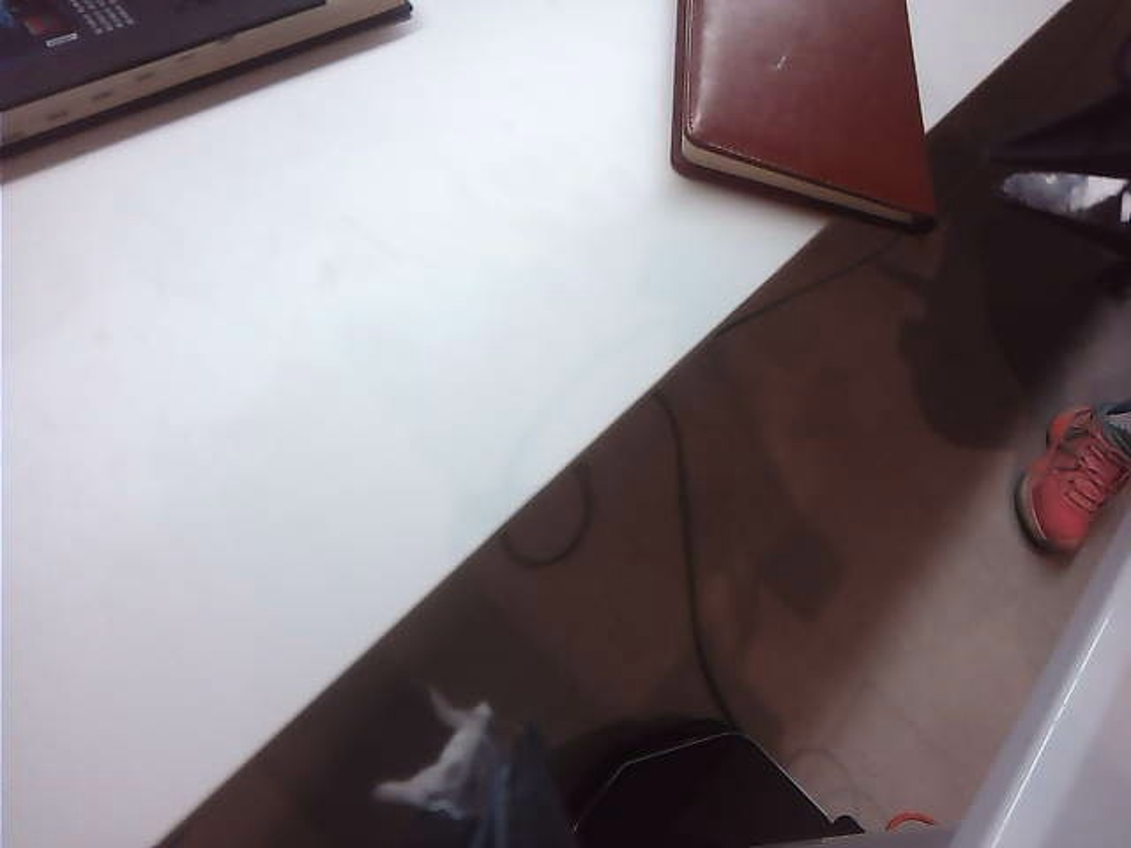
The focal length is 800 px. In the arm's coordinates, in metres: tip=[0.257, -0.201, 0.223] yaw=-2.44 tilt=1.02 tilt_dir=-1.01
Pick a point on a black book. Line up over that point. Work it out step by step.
Black book: at (161, 43)
Where the gripper would land: (414, 817)
Gap right in the image ~ -0.136 m
Gap up in the image ~ 0.280 m
Image right, in the arm's axes = (cos(yaw), sin(yaw)) = (cos(-2.44), sin(-2.44)) = (-0.764, -0.645)
Image up, in the arm's axes = (-sin(yaw), cos(yaw)) = (0.645, -0.764)
Move = gap right * image right + gap up * image up = -0.136 * (-0.764, -0.645) + 0.280 * (0.645, -0.764) = (0.285, -0.126) m
Goal = tip + move = (0.257, -0.201) + (0.285, -0.126) = (0.542, -0.327) m
Length of the move = sqrt(0.285**2 + (-0.126)**2) = 0.312 m
Already lined up (within 0.02 m)? 0.312 >= 0.02, so no
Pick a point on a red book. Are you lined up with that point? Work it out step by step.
Red book: at (804, 98)
Where the gripper would land: (414, 817)
Gap right in the image ~ 0.166 m
Gap up in the image ~ 0.351 m
Image right, in the arm's axes = (cos(yaw), sin(yaw)) = (cos(-2.44), sin(-2.44)) = (-0.764, -0.645)
Image up, in the arm's axes = (-sin(yaw), cos(yaw)) = (0.645, -0.764)
Move = gap right * image right + gap up * image up = 0.166 * (-0.764, -0.645) + 0.351 * (0.645, -0.764) = (0.100, -0.375) m
Goal = tip + move = (0.257, -0.201) + (0.100, -0.375) = (0.357, -0.576) m
Length of the move = sqrt(0.100**2 + (-0.375)**2) = 0.388 m
Lined up (within 0.02 m)? 0.388 >= 0.02, so no
